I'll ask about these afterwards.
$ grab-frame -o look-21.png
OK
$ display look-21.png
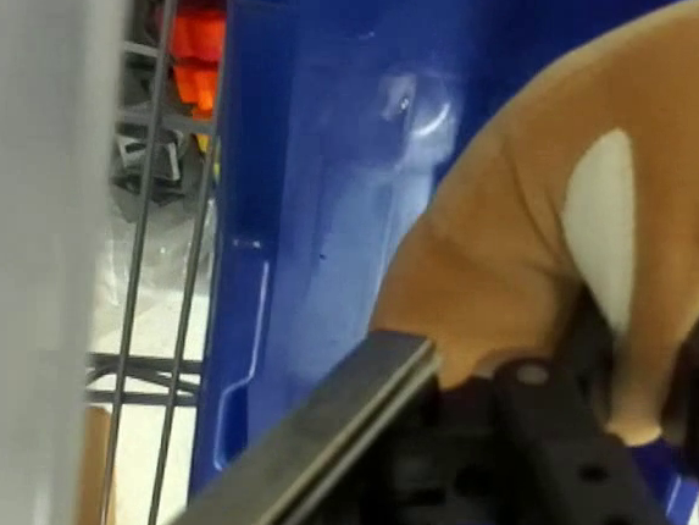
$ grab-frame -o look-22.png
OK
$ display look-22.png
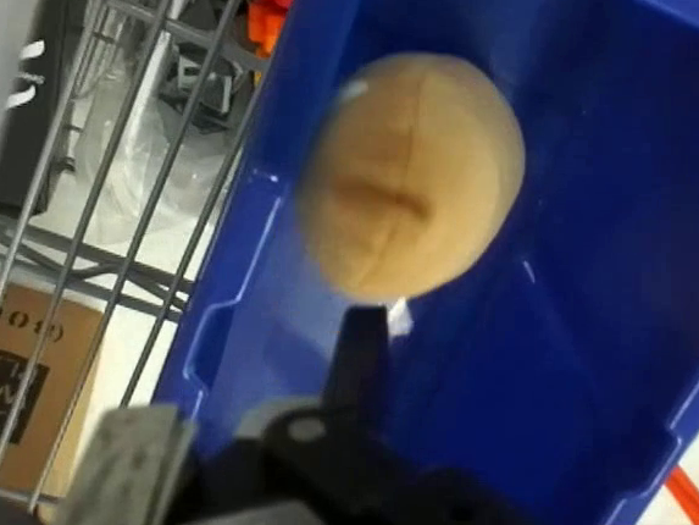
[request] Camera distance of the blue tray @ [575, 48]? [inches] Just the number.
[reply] 11.9
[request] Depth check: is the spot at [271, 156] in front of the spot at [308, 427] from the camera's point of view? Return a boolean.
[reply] False
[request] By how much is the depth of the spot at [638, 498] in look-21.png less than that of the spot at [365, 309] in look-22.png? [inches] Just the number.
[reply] 2.5
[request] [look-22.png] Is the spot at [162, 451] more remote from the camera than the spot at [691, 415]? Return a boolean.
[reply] False
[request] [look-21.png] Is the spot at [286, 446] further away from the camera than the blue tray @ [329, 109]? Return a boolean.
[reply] False
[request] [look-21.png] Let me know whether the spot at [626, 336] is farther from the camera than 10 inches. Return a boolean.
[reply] False
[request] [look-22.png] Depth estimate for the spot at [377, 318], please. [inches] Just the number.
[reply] 6.0
